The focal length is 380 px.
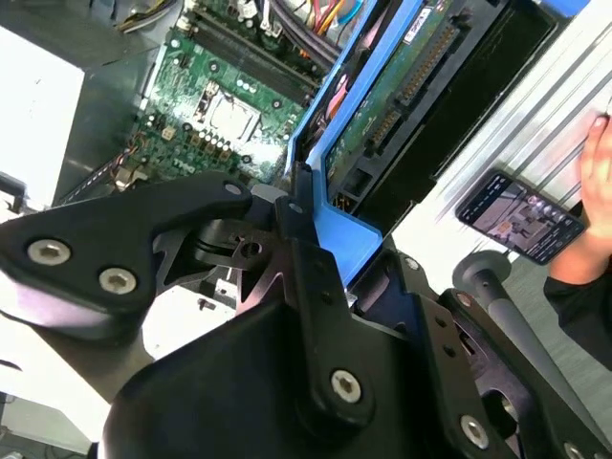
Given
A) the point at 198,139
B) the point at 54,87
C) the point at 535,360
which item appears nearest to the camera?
the point at 54,87

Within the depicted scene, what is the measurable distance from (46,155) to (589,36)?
523 mm

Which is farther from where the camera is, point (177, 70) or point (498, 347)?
point (177, 70)

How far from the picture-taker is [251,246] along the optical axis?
4.34 inches

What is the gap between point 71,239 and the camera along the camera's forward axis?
0.07m

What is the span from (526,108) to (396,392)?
447 mm

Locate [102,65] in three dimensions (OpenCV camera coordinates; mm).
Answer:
(-156, -124, 288)

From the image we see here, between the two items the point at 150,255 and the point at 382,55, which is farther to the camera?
the point at 382,55

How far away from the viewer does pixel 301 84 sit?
39.2 centimetres

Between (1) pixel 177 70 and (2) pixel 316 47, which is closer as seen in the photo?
(2) pixel 316 47

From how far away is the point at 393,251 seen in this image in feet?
0.43

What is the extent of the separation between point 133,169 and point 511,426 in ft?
1.46

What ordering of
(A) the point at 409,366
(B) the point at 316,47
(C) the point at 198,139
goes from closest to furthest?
1. (A) the point at 409,366
2. (B) the point at 316,47
3. (C) the point at 198,139

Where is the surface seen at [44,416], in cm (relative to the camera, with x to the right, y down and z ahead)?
(-143.3, 104.0, 205.6)

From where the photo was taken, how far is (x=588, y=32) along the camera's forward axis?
381 millimetres

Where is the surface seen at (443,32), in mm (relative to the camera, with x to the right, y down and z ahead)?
(40, -57, 110)

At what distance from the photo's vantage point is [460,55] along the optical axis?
0.355 feet

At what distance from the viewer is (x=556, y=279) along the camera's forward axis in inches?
24.09

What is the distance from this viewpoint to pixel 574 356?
1.89m

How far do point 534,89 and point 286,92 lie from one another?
272mm

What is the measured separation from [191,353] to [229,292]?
34.7 cm

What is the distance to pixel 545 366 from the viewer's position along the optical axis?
457 mm

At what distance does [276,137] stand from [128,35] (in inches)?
6.92
